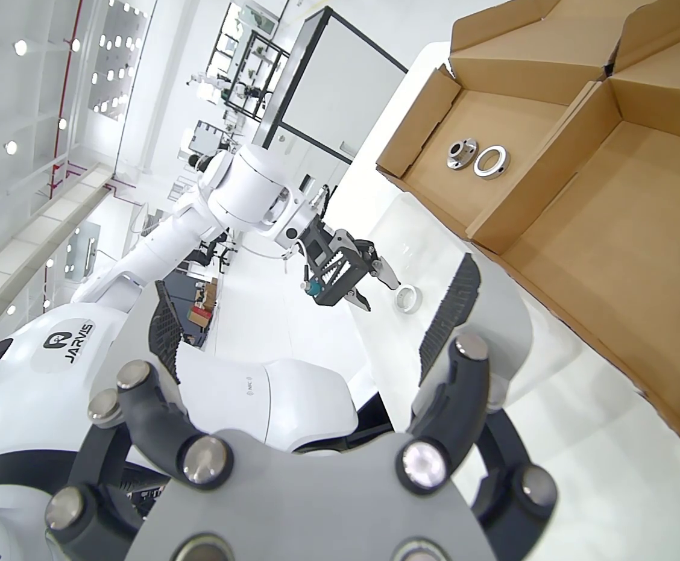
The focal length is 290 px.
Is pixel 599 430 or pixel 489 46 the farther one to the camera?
pixel 489 46

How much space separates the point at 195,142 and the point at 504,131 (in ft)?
18.48

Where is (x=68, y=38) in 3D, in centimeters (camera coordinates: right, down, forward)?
(-435.2, -389.1, 376.2)

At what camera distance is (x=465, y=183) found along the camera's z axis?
1.586 feet

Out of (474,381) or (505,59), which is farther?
(505,59)

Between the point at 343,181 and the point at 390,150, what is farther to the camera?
the point at 343,181

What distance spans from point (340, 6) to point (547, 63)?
16.347 ft

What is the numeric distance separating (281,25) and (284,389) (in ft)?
21.57

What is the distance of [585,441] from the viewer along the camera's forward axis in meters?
0.28

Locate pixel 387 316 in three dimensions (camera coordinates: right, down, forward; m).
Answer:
(0.080, 0.068, 0.554)

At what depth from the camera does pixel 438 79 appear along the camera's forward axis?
533mm

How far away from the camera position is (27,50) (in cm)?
310.0

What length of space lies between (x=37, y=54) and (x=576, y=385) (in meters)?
6.42

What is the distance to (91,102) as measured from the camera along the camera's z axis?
4.70m

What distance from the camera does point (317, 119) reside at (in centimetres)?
96.8

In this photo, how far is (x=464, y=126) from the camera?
0.52m

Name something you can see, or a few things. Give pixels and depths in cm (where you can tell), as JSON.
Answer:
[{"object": "ring", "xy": [491, 161]}, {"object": "flanged hub", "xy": [461, 153], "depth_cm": 48.7}]

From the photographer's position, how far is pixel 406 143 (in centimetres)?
58.7
